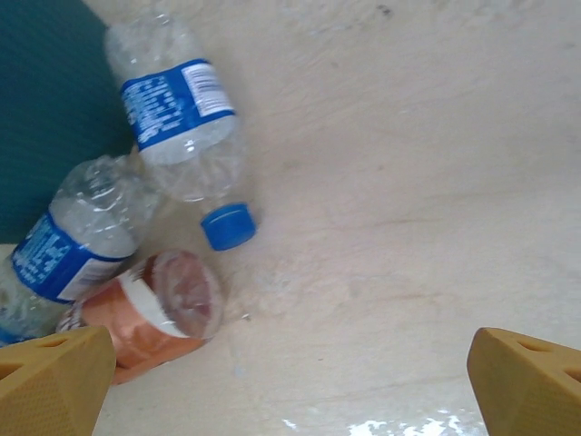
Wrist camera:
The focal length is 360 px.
sideways alignment to the blue cap (cm)	left 4
the blue cap approach depth from the fingertips (cm)	12
